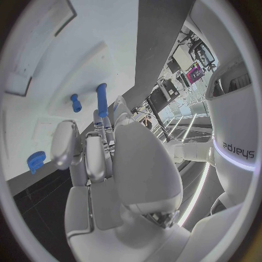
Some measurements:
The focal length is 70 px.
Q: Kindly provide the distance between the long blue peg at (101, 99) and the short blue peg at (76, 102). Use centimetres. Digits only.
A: 3.9
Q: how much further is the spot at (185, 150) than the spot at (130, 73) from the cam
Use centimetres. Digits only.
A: 22.0
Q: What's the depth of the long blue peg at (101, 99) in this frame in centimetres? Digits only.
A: 10.7
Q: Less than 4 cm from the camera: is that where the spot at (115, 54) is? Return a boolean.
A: False
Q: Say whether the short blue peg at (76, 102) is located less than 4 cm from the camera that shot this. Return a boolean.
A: False
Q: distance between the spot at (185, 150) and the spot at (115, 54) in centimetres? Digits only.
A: 50.5
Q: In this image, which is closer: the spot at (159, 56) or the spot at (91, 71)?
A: spot at (91, 71)
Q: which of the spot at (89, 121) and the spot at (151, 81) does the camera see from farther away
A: spot at (151, 81)
